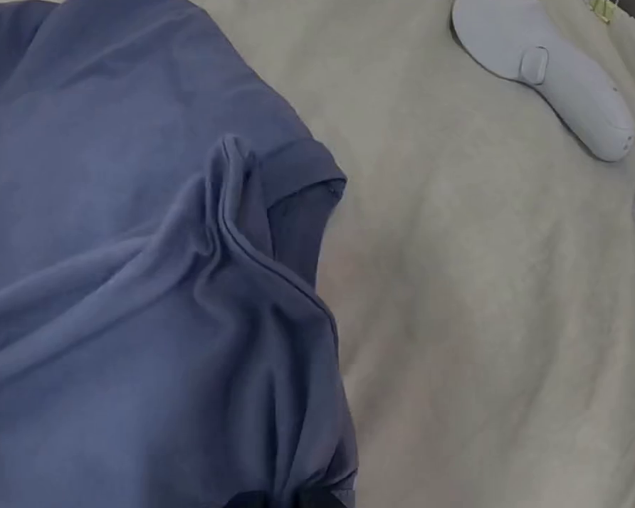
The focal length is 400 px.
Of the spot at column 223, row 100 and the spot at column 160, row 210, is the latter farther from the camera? No.
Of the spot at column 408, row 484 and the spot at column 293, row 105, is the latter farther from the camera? Yes.
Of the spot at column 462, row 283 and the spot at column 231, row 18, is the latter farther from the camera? Yes.
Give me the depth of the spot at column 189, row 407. The camera is separated from the spot at column 189, row 407 by 11.8 cm.
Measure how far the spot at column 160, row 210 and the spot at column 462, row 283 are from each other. The vector from the spot at column 160, row 210 to the spot at column 462, row 283 has a length of 11.5 cm.
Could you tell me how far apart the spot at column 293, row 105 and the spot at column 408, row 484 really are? The spot at column 408, row 484 lies at a distance from the spot at column 293, row 105 of about 16.3 cm.
